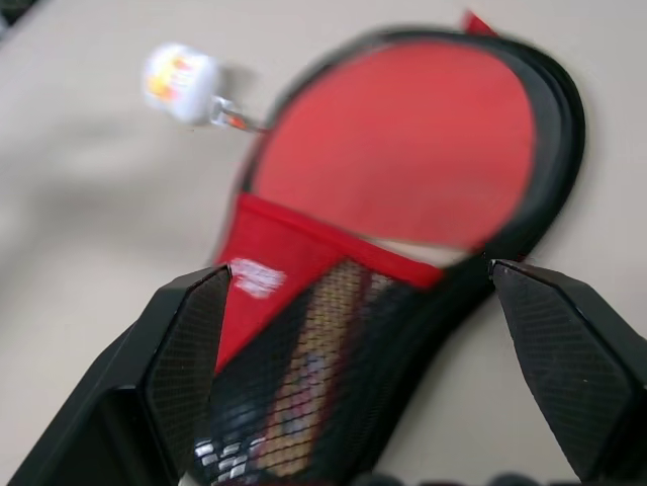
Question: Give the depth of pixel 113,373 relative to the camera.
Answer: roughly 6.0 cm

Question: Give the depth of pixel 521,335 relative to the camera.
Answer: roughly 8.9 cm

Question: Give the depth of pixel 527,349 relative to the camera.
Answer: roughly 8.7 cm

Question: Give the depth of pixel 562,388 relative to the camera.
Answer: roughly 7.3 cm

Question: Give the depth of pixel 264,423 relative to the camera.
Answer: roughly 15.3 cm

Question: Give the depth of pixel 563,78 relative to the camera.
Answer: roughly 17.4 cm

